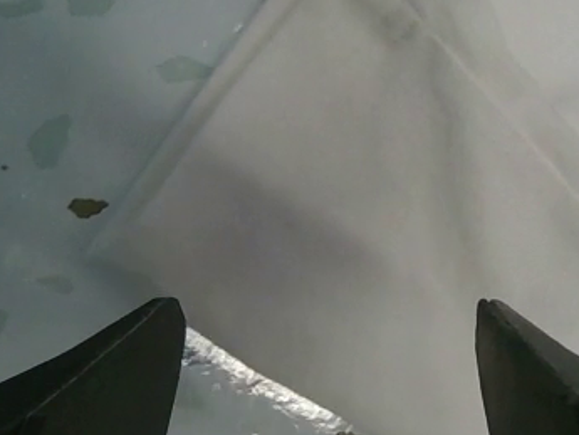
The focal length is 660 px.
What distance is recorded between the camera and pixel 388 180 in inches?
7.28

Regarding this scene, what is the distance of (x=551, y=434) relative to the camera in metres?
0.09

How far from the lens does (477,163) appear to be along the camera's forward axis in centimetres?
19.0

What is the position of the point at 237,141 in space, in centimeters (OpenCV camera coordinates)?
(-1.3, -2.0, 17.3)

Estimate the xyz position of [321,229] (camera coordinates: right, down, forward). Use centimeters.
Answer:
(0.9, 0.3, 18.4)

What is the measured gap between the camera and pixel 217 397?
188 millimetres

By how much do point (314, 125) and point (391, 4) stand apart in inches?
1.53

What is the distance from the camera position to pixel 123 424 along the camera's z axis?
115 millimetres

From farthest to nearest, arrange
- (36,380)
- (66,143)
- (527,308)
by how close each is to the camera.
(527,308), (66,143), (36,380)

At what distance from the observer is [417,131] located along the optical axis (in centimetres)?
18.4

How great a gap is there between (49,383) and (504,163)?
0.465 ft

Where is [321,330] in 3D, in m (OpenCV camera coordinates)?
(0.010, 0.032, 0.190)

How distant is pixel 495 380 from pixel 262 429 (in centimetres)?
8.8

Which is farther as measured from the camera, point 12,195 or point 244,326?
point 244,326

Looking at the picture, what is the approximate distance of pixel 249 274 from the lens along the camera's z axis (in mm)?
182

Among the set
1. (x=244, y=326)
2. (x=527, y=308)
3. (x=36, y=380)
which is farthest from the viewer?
(x=527, y=308)

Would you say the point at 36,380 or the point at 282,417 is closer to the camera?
the point at 36,380

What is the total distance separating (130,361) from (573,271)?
0.15 metres

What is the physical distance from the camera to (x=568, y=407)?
8.5cm

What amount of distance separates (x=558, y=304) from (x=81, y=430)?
0.16 metres

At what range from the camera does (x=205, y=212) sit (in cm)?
17.6

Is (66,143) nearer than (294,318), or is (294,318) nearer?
(66,143)

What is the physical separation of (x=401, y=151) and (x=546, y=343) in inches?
3.30
